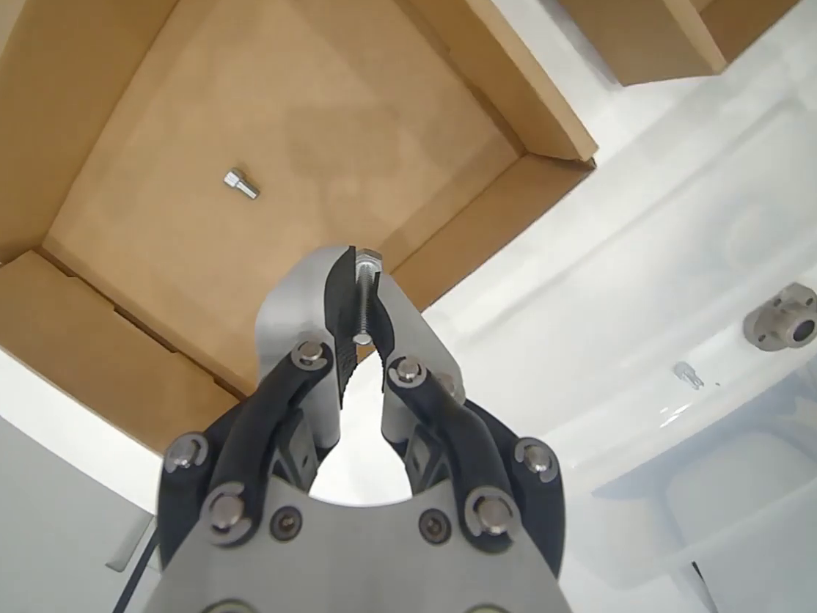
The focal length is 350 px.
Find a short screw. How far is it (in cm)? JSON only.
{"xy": [241, 182], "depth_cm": 22.1}
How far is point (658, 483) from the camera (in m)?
0.35
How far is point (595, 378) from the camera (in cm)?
27.7
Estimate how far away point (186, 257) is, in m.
0.25
